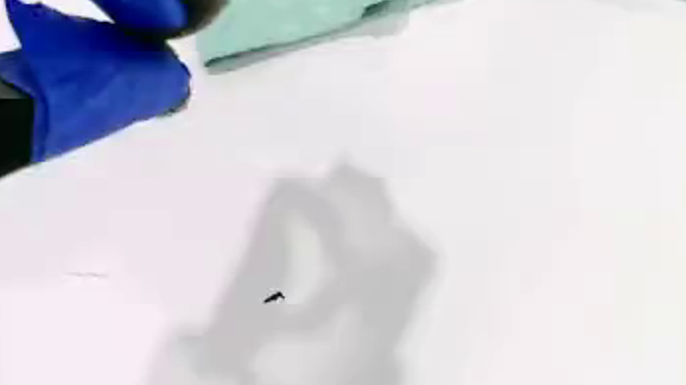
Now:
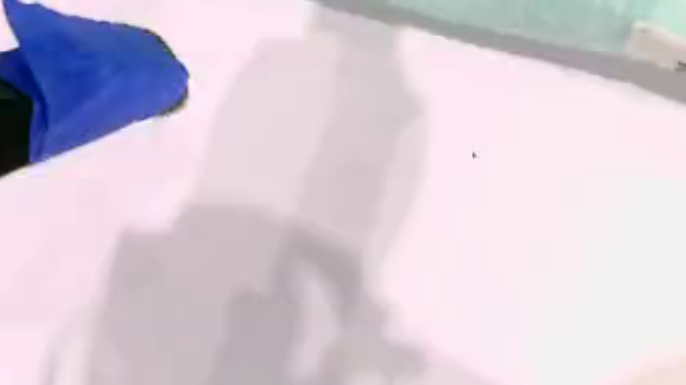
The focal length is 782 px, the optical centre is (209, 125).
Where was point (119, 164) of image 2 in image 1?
[624, 58]
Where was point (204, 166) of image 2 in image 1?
out of view
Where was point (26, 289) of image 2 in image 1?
[456, 185]
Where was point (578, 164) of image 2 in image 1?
out of view
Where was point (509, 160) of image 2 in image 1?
out of view
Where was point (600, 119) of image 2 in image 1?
out of view
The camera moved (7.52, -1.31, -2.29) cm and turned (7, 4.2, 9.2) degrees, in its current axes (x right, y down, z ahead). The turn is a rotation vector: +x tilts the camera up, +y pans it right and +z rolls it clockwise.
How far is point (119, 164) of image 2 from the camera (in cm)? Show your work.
Match in image 1: (624, 58)
Lens distortion: small
Corrected for the turn = (624, 58) rotated by (-7, -4.2, -9.2) degrees = (543, 96)
Shift in x = 543 − 119 = 424 px
Pixels from centre = 543 − 209 = 334 px
Depth = (focal length × move right − pixels from centre × move ahead) ÷ shift = (782 × 7.52 − 334 × (-2.29)) ÷ 424 = (5880.64 − (-764.86)) ÷ 424 = 6645.5 ÷ 424 = 15.7 cm
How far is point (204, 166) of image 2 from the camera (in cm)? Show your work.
Match in image 1: out of view, so can't triangulate
Estimated depth ≈ 14.5 cm
